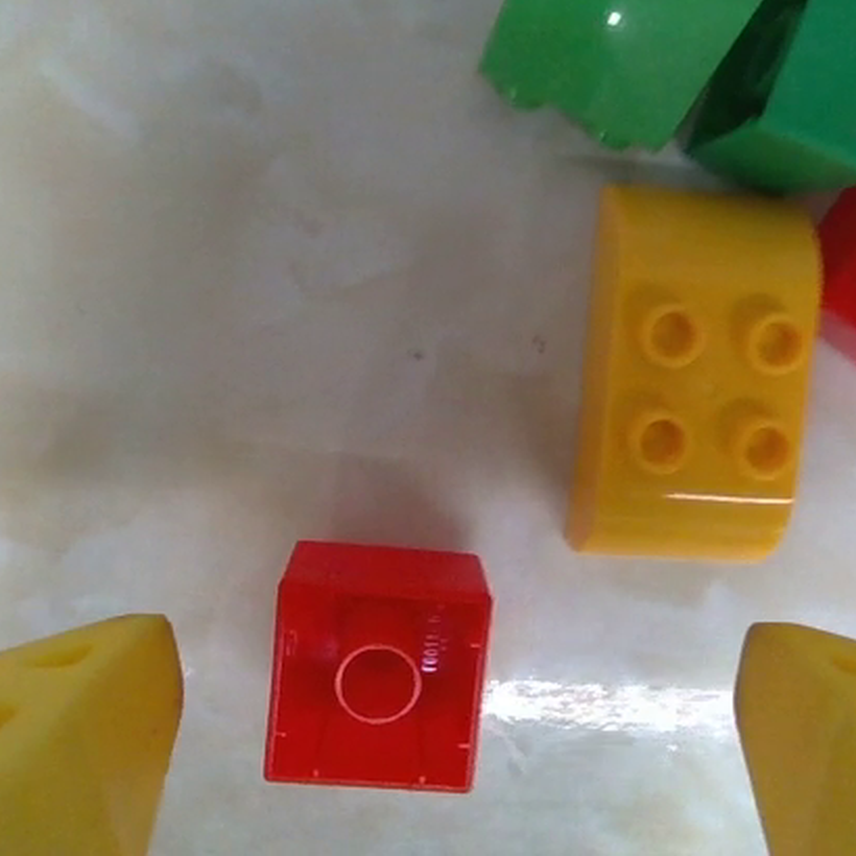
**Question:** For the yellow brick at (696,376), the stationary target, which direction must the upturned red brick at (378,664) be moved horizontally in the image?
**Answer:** right

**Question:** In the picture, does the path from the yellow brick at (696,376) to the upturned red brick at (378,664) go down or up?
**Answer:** down

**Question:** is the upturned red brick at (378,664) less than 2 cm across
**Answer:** No

